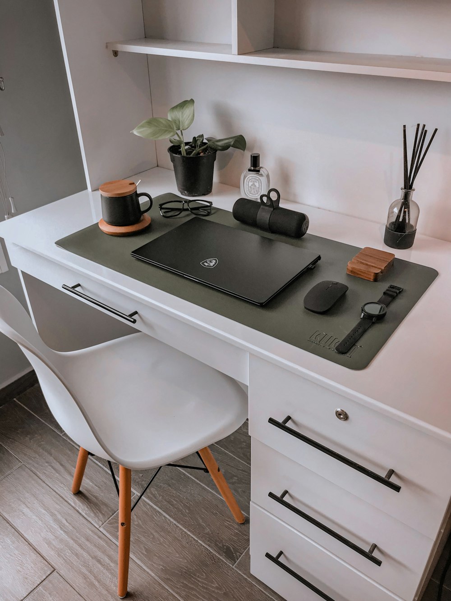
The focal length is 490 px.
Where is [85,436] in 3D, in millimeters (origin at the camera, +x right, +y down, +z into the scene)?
(-310, 302, 1099)

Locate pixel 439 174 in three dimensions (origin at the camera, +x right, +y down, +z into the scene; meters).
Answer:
(0.52, -0.31, 1.20)

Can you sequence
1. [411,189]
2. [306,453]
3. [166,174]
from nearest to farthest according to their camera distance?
[306,453], [411,189], [166,174]

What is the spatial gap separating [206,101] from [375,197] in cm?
62

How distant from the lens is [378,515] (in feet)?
3.06

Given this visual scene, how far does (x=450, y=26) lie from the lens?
1.05 meters

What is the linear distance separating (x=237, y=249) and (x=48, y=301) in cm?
75

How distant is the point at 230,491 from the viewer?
1.48m

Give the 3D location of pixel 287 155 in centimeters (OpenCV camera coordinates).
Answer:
(18, -42, 145)

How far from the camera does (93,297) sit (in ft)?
4.25

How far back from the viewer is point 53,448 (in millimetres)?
1770

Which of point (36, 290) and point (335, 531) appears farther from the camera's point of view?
point (36, 290)

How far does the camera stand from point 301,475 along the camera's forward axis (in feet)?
3.40

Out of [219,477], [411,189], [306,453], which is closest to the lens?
[306,453]

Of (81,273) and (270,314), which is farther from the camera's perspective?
(81,273)

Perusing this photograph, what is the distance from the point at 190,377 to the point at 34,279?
62 cm

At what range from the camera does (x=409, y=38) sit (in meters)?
1.11

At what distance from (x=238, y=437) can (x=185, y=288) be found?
2.87ft

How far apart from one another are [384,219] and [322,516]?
777 millimetres

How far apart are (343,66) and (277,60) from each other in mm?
163

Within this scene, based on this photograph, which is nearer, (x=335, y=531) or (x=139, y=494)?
(x=335, y=531)

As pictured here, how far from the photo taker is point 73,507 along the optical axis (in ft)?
5.18

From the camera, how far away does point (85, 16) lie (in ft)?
4.58
